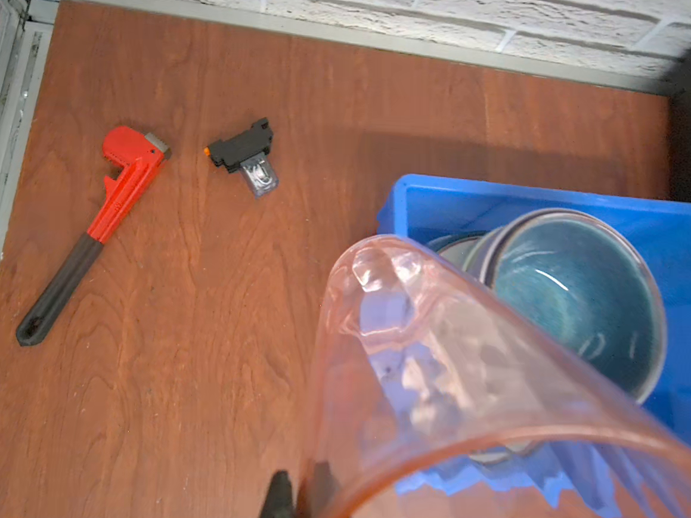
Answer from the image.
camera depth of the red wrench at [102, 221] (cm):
37.8
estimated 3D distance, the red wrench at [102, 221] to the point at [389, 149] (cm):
32.4
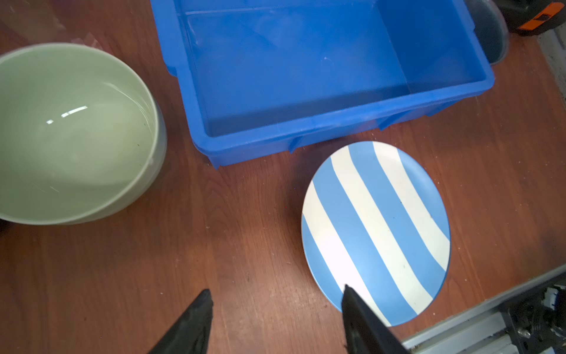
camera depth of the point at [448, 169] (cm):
33.2
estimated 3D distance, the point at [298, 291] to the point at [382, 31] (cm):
41.9
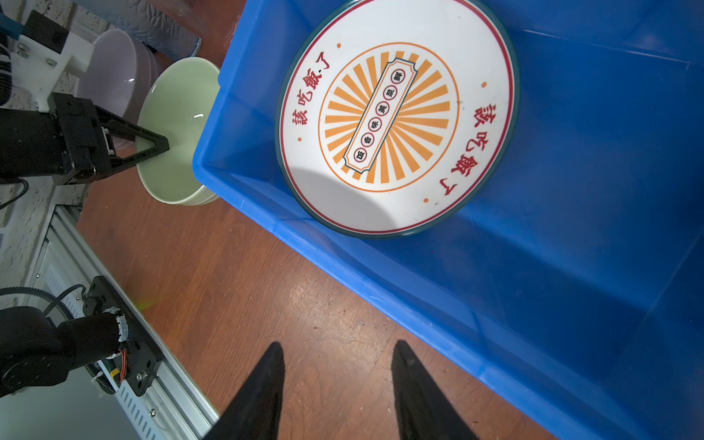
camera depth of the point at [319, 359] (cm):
26.8
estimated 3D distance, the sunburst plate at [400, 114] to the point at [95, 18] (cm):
59.6
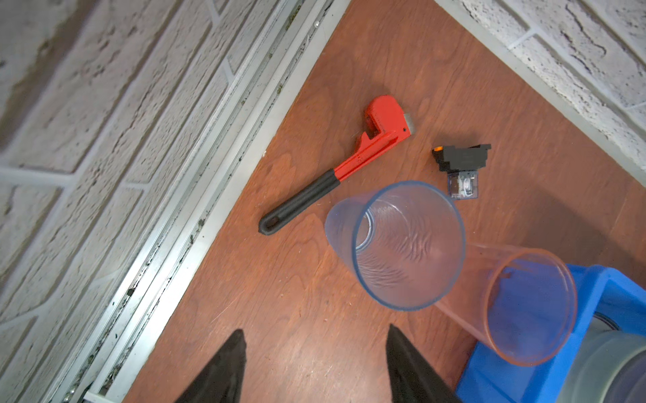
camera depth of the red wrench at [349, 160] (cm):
27.6
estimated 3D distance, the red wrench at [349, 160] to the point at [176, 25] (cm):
19.2
